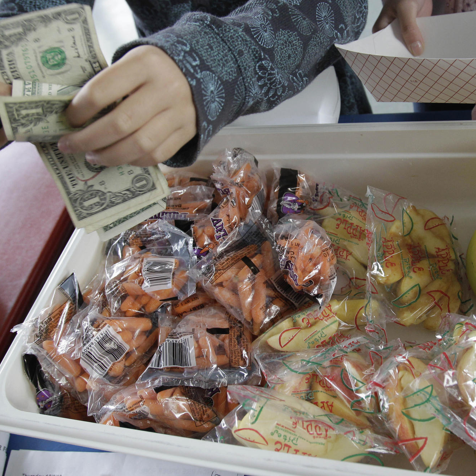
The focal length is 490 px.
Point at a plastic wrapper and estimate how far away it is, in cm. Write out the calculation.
Location: (296, 428)
Edges: (229, 414), (397, 452)
Size in the image = √((397 − 229)² + (452 − 414)²) = 172 px
Real size ≈ 12.7 cm
Depth = focal length × real size ÷ size in the image = 490 × 12.7 ÷ 172 = 36.2 cm
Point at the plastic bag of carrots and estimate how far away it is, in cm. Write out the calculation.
Location: (167, 409)
Edges: (100, 409), (231, 409)
Size in the image = 231 − 100 = 131 px
Real size ≈ 11.0 cm
Depth = focal length × real size ÷ size in the image = 490 × 11.0 ÷ 131 = 41.1 cm
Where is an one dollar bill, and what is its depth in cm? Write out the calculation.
Location: (96, 181)
Edges: (13, 81), (138, 222)
Size in the image = √((138 − 13)² + (222 − 81)²) = 188 px
Real size ≈ 14.2 cm
Depth = focal length × real size ÷ size in the image = 490 × 14.2 ÷ 188 = 37.0 cm
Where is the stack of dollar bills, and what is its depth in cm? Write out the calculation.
Location: (43, 121)
Edges: (18, 17), (122, 230)
Size in the image = √((122 − 18)² + (230 − 17)²) = 237 px
Real size ≈ 15.9 cm
Depth = focal length × real size ÷ size in the image = 490 × 15.9 ÷ 237 = 32.9 cm
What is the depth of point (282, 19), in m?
0.414
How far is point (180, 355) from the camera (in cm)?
41.7
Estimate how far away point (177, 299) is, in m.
0.463
